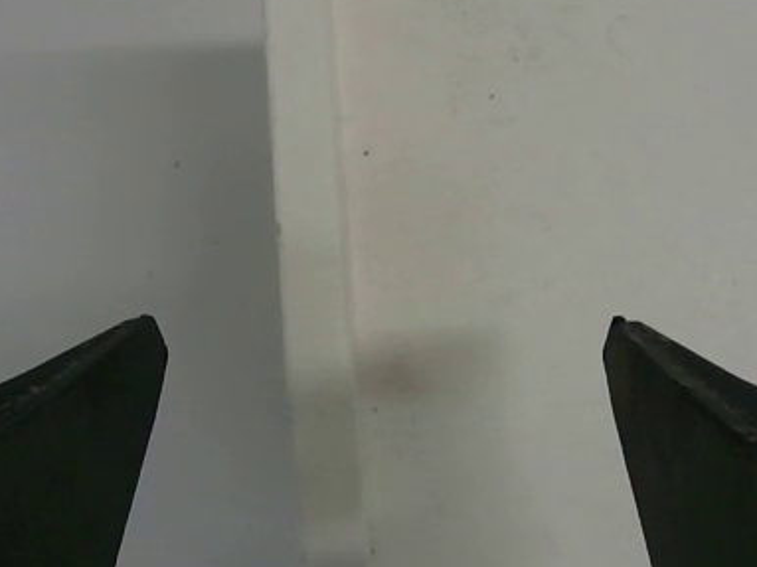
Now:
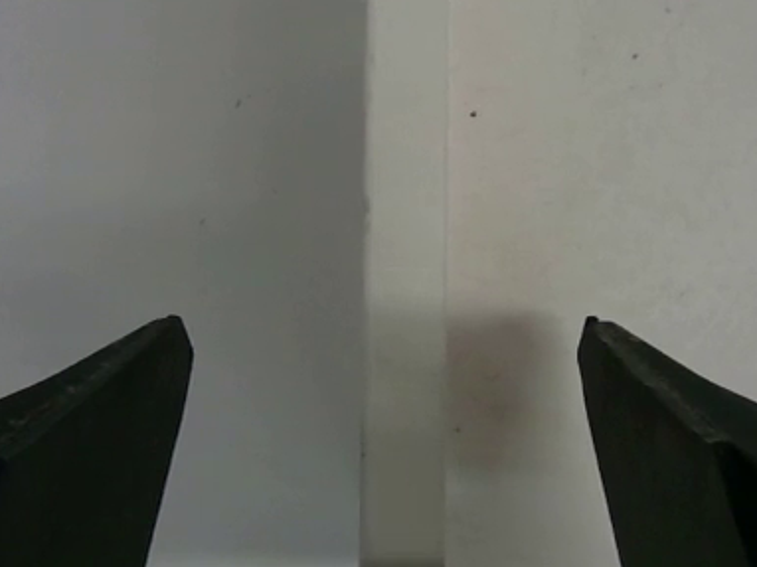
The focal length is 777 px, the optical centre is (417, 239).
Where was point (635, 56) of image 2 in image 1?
[493, 96]
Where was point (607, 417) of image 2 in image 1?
on the gripper
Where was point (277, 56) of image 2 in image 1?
[209, 118]
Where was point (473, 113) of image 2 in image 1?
[366, 152]
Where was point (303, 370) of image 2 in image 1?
[256, 406]
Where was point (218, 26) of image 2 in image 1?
[152, 96]
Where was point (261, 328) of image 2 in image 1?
[214, 371]
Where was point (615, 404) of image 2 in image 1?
on the gripper
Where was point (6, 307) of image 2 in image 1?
out of view
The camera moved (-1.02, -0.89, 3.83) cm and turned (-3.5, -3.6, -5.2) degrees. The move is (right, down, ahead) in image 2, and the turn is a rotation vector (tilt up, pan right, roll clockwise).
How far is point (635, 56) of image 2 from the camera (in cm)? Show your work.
Match in image 1: (493, 96)
Lens distortion: small
Corrected for the turn = (493, 96) rotated by (3.5, 3.6, 5.2) degrees = (559, 55)
Shift in x = 559 - 635 = -76 px
Pixels from centre = 559 - 417 = 142 px
Depth = (focal length * move right - pixels from centre * move ahead) / shift = (777 * (-1.02) - 142 * 3.83) / (-76) = (-792.54 - 543.86) / (-76) = -1336.4 / (-76) = 17.6 cm
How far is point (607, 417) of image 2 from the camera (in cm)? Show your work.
Match in image 1: it moves with the camera, so can't triangulate
Estimated depth ≈ 12.8 cm
